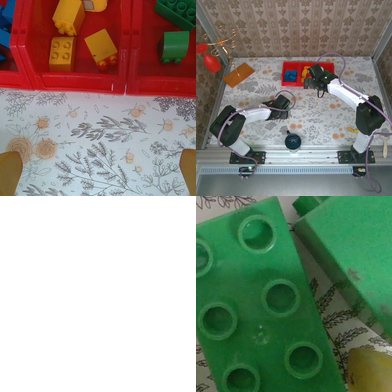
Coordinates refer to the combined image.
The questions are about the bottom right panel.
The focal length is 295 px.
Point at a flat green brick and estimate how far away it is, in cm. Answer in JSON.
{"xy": [259, 325], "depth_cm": 7.2}
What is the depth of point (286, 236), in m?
0.071
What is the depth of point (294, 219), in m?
0.091
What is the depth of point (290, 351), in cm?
6.9
